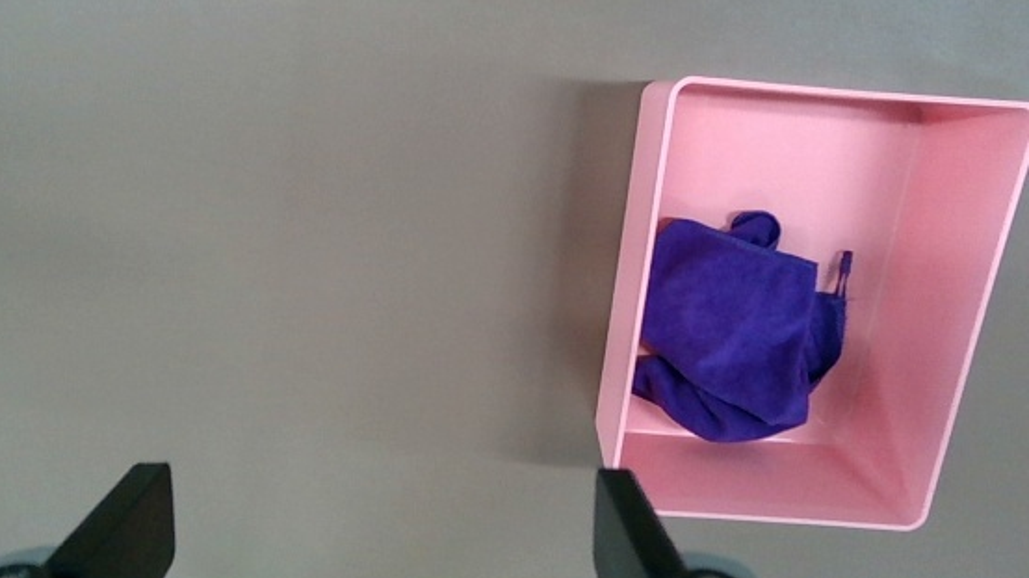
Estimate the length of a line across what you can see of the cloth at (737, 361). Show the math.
Real size ≈ 19.2 cm
Opposite edges: (724, 444), (761, 212)
Size in pixels = √((761 - 724)² + (444 - 212)²) = 235 px
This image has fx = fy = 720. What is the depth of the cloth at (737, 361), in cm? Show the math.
Depth = focal length · real size / size in pixels = 720 · 19.2 / 235 = 58.8 cm
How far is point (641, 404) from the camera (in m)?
0.62
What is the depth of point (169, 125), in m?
0.56
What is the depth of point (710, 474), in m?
0.58
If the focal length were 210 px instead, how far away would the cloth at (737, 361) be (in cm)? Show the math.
Depth = focal length · real size / size in pixels = 210 · 19.2 / 235 = 17.2 cm
